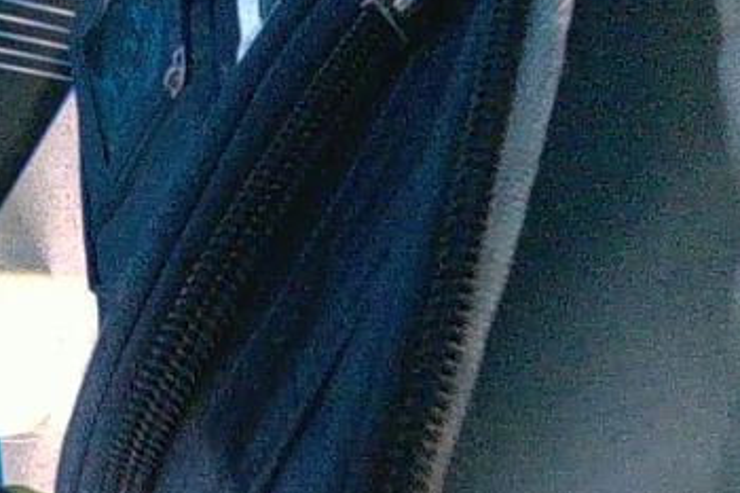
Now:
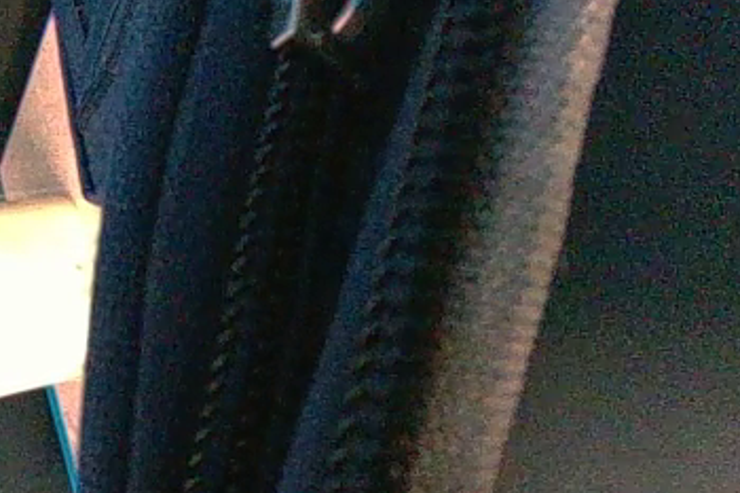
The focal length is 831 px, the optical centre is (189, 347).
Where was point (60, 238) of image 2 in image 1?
[33, 304]
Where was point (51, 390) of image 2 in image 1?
out of view
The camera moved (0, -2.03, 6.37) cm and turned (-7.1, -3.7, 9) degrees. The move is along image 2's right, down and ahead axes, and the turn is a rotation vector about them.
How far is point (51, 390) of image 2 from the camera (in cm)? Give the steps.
Same point in image 1: out of view, so can't triangulate
Depth ≈ 80.1 cm
